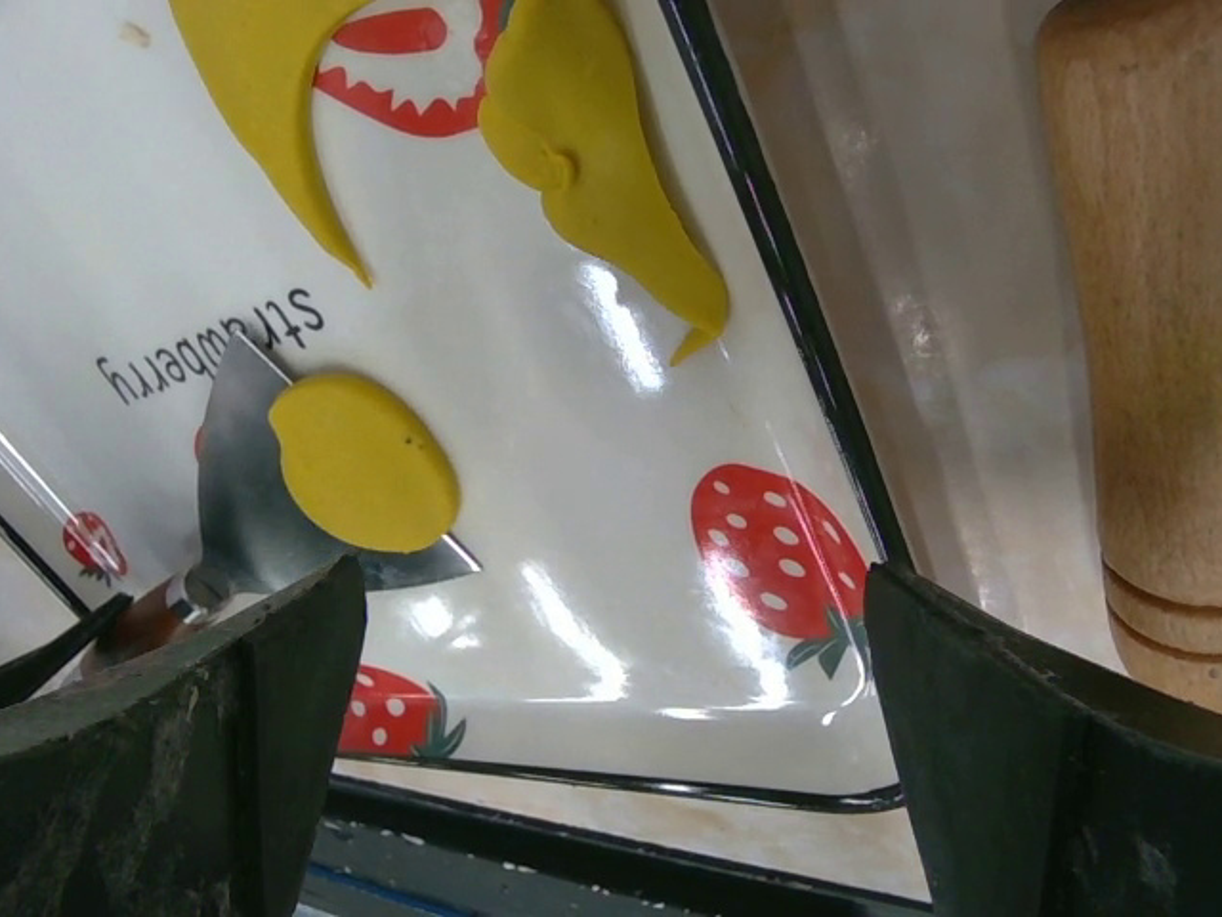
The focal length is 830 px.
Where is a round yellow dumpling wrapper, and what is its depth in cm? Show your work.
Position in the image: (369, 472)
Endpoints: (295, 382), (426, 546)
Size in pixels = √((426 − 295)² + (546 − 382)²) = 210 px
Actual size ≈ 5.8 cm
Distance = focal length × actual size / size in pixels = 830 × 5.8 / 210 = 22.9 cm
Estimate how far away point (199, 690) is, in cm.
9.0
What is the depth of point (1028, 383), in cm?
14.3
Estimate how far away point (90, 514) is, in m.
0.32
